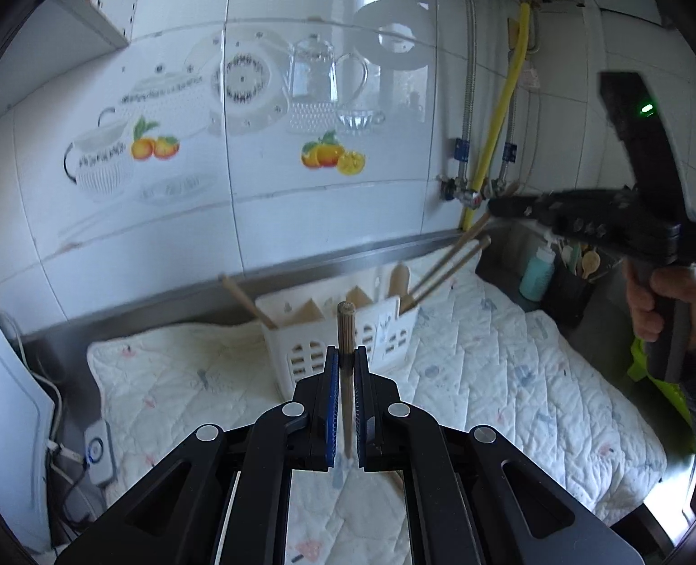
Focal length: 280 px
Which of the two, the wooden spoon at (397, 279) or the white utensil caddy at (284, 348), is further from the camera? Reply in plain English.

It would be the wooden spoon.

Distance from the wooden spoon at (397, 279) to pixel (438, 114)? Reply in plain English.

I'd say 0.302 meters.

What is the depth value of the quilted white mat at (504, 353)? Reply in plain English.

I'd estimate 0.405 meters.

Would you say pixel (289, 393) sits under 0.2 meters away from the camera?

no

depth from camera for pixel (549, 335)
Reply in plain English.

It's 0.420 meters away.

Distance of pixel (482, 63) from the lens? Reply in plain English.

Somewhere near 0.370 meters.

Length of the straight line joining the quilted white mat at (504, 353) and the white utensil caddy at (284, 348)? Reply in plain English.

Close to 0.357 meters.

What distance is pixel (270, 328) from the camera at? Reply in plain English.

I'd say 0.254 meters.

